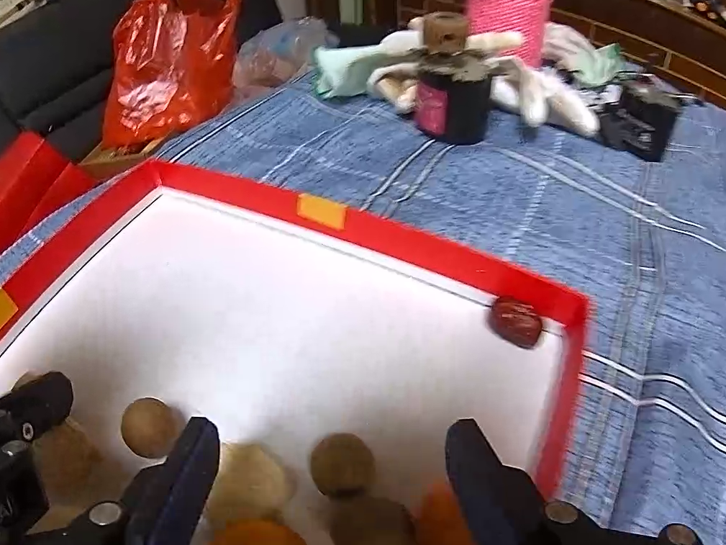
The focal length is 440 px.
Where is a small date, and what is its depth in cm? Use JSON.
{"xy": [516, 320], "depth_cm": 17.7}
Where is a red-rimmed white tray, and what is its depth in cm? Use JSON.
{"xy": [283, 317], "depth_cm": 20.0}
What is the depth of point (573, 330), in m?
0.17
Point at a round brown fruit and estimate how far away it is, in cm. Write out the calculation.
Position in the image: (339, 461)
Edge pixels: (309, 465), (375, 465)
Size in the image = 375 - 309 = 66 px
Physical size ≈ 2.2 cm
Distance from the camera = focal length · physical size / size in the image = 440 · 2.2 / 66 = 14.7 cm
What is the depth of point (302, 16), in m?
1.48
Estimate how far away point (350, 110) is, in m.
0.33
